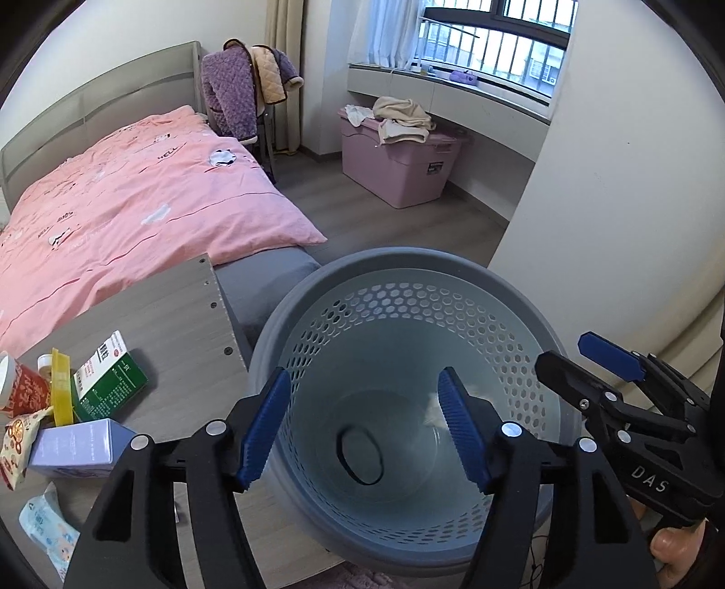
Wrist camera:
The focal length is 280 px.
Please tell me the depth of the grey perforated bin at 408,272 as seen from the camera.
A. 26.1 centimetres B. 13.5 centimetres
A
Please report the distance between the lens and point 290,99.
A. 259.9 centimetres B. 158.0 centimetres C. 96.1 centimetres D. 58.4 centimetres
B
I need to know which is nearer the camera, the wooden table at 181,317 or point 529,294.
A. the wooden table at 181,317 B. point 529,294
A
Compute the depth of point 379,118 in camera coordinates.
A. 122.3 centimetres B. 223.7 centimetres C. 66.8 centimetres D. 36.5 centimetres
A
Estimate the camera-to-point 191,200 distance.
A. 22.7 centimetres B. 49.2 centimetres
B
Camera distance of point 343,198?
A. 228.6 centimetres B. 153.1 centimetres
B
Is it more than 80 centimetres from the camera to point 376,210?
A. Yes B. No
A
